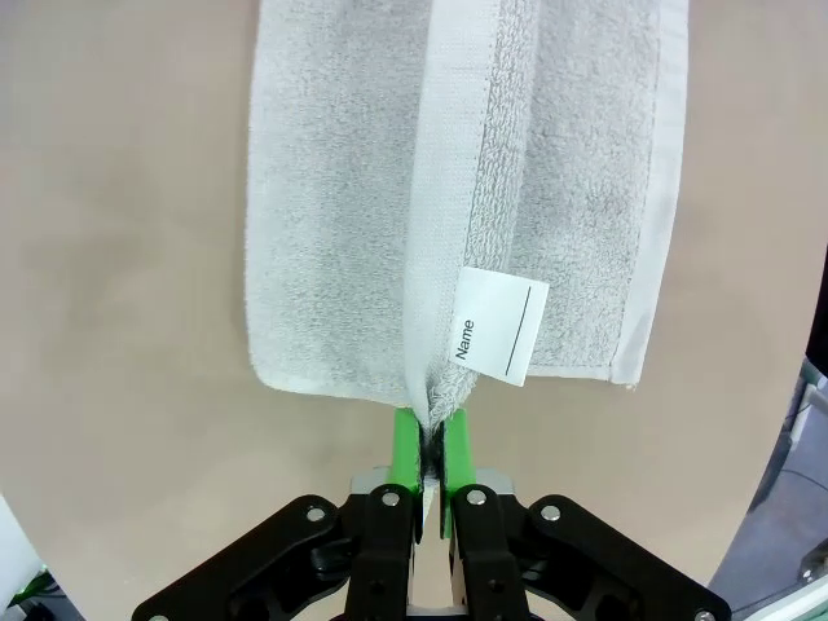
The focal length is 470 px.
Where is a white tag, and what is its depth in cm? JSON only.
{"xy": [498, 307], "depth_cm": 14.5}
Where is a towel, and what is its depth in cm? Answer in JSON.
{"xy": [545, 136], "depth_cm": 18.4}
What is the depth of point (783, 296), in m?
0.216
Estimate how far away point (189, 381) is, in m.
0.220
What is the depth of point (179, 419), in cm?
22.8
